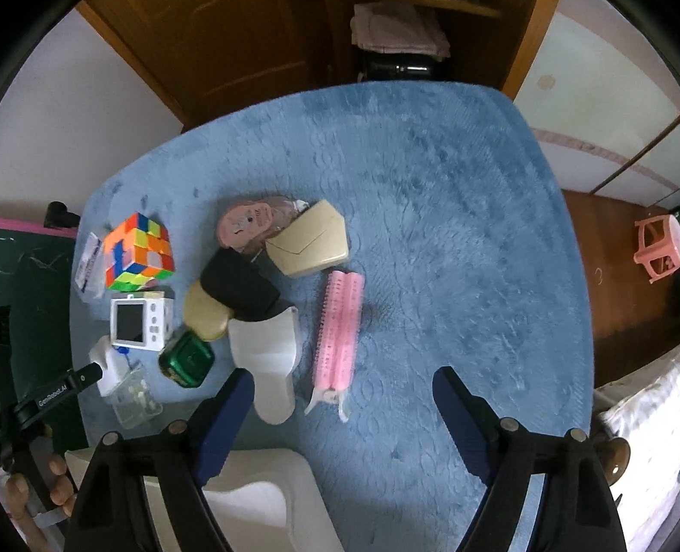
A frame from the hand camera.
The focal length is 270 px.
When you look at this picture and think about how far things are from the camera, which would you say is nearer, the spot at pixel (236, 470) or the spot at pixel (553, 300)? Going with the spot at pixel (236, 470).
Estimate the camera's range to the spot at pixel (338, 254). Around 18.8 cm.
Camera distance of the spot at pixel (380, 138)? 22.4 cm from the camera.
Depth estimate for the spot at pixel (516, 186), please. I'd estimate 19.8 cm.
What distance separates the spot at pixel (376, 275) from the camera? I'd estimate 20.0 cm.
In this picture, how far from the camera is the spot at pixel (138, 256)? About 18.2 cm.
